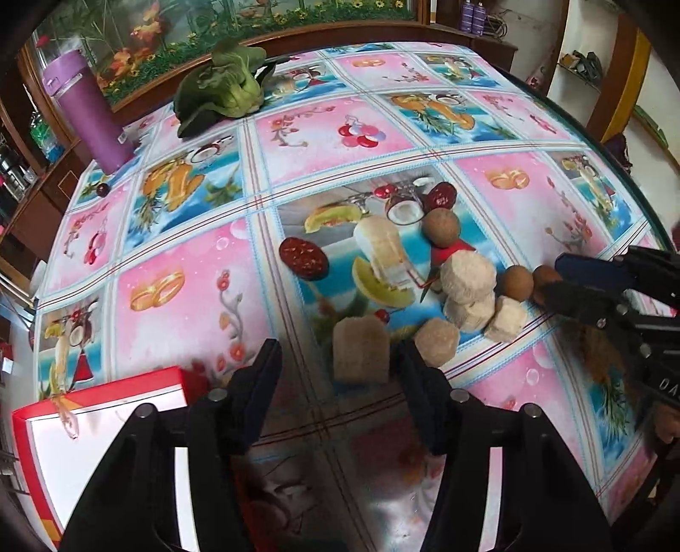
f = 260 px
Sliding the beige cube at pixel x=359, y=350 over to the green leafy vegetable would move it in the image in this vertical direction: up.
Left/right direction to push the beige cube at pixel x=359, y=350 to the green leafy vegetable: left.
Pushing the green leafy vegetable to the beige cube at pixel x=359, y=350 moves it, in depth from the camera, closer
